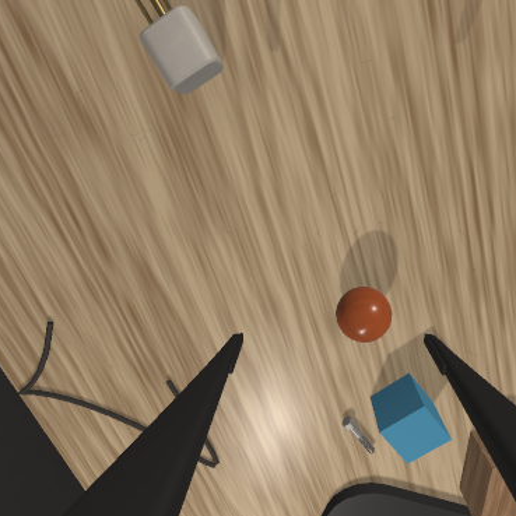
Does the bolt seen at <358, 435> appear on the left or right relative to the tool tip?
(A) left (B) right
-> (B) right
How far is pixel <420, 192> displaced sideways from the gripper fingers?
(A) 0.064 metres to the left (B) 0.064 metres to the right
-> (B) 0.064 metres to the right
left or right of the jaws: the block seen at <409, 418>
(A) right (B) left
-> (A) right
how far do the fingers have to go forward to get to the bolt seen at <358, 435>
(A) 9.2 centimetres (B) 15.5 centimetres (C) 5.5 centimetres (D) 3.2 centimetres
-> (A) 9.2 centimetres
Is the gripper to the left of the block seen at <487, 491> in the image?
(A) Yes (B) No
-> (A) Yes
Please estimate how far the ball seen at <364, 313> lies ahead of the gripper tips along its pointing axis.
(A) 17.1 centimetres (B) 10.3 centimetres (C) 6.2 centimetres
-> (C) 6.2 centimetres
